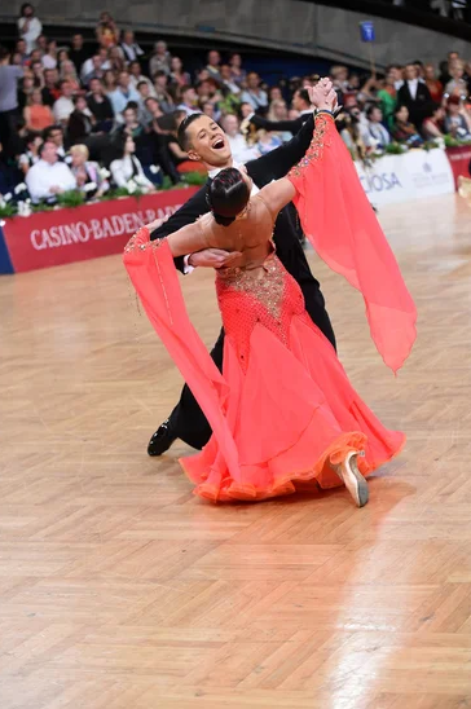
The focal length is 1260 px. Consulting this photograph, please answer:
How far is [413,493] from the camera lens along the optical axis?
4.44m

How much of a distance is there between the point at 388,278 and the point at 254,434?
30.8 inches

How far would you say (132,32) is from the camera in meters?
18.1

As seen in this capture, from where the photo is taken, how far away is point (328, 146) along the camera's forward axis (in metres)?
4.69

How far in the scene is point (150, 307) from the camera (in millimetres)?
4738

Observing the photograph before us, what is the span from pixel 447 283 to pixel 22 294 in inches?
149

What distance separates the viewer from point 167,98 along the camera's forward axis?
1562 cm

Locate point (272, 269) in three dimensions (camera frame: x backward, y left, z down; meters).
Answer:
(-4.69, -0.14, -0.32)

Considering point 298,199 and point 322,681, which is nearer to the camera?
point 322,681

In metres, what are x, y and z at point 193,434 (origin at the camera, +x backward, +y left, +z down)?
(-5.16, 0.17, 0.32)

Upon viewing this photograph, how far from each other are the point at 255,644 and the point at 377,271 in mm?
1894

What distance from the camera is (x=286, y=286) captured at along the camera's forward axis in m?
4.72

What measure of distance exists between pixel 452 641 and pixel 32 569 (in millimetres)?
1538

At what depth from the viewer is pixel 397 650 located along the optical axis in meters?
3.13

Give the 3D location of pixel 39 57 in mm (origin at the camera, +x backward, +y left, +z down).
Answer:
(-14852, 2309, -3498)

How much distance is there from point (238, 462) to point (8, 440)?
1.61 m

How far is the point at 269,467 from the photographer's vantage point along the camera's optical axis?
4.60 m

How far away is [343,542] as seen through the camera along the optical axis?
4016 millimetres

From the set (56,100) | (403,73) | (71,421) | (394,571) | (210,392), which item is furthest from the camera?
(403,73)

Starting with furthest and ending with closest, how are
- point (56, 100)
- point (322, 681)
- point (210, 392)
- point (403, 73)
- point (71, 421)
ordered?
point (403, 73) > point (56, 100) > point (71, 421) > point (210, 392) > point (322, 681)

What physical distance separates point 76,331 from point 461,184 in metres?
4.26

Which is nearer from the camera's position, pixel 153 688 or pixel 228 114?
pixel 153 688

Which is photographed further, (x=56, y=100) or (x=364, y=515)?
(x=56, y=100)
